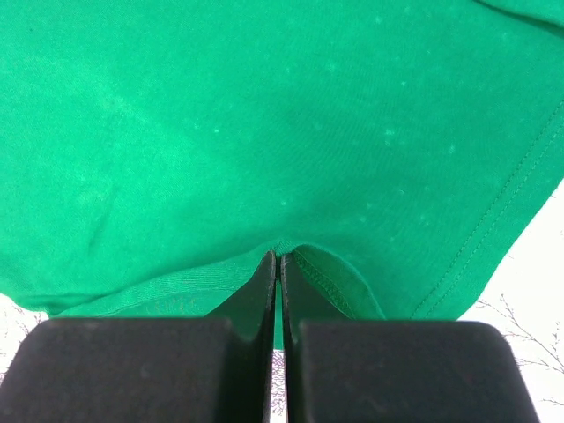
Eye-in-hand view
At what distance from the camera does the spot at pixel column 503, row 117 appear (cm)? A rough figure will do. 16cm.
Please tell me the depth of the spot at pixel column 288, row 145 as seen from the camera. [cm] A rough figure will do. 18cm.
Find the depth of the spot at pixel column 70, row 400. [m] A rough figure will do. 0.03m.
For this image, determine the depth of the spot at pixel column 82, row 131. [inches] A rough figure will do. 8in.
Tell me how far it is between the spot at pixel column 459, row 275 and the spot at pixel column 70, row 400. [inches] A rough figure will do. 7in.
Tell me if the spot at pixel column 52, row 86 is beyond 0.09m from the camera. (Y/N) Y.
